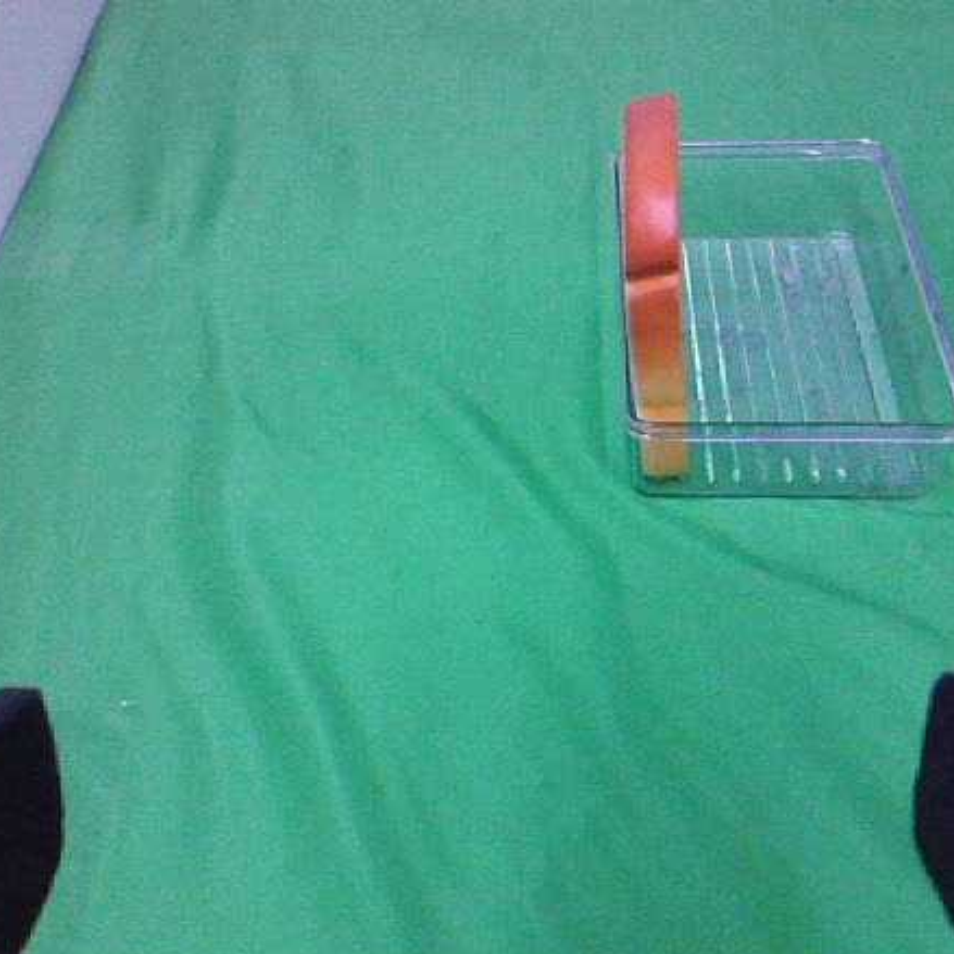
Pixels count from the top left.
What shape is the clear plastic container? The clear plastic container is rectangular.
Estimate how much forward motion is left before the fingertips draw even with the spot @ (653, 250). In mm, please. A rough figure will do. 284 millimetres
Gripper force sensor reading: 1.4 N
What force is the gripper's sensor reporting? The gripper's force sensor is reporting 1.4 N.
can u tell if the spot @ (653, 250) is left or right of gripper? Right
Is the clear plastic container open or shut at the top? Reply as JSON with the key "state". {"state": "open"}
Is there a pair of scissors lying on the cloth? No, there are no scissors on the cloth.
